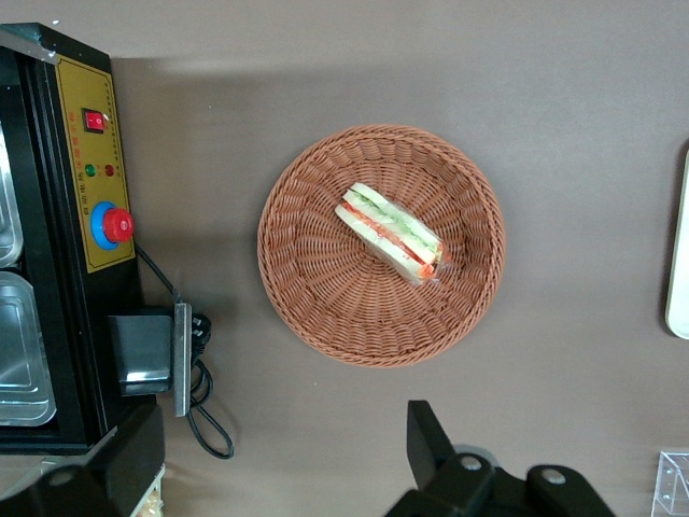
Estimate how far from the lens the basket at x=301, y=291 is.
Approximately 551 mm.
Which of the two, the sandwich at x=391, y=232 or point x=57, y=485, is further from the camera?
The sandwich at x=391, y=232 sits farther back.
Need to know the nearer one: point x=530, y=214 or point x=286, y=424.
Point x=530, y=214 is in front.
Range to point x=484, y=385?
586 mm.
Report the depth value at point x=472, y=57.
About 500 mm from the camera.
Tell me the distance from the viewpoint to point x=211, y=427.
Roughly 629 mm from the viewpoint.
